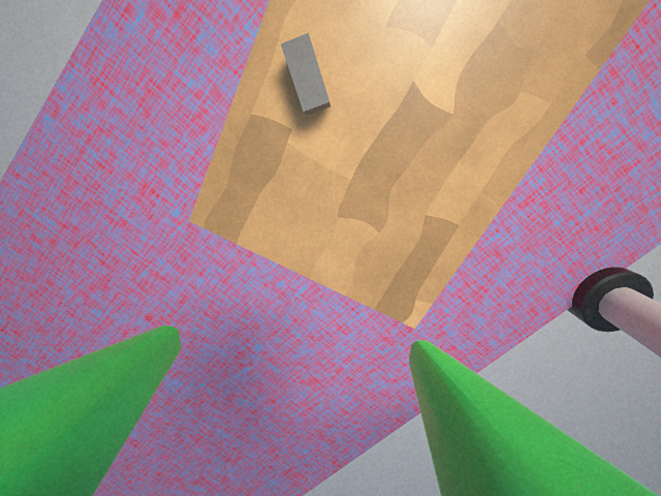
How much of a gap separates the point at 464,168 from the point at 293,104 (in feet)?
0.716

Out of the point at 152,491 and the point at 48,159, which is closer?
the point at 48,159

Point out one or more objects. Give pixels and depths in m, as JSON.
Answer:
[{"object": "block", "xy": [306, 74], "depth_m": 0.303}]

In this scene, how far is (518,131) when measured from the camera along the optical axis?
354 mm

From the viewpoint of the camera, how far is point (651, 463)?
1.701 meters

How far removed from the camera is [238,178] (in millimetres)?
381

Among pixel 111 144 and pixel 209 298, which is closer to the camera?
pixel 111 144

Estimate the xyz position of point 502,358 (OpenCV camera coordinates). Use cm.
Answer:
(85.2, 54.5, 150.0)

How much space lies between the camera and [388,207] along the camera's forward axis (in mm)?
388

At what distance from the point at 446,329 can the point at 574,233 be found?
8.19 inches

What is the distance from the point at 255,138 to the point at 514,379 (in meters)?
1.755

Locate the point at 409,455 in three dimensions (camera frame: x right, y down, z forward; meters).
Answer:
(0.452, 1.185, 1.733)

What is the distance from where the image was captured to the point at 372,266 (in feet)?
1.361

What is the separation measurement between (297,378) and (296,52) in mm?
441

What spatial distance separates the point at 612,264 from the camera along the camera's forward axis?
0.405 m

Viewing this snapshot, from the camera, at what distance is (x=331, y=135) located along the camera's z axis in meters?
0.362

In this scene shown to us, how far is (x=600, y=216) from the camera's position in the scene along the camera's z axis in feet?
1.262

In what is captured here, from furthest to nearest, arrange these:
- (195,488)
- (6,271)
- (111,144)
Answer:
(195,488), (6,271), (111,144)
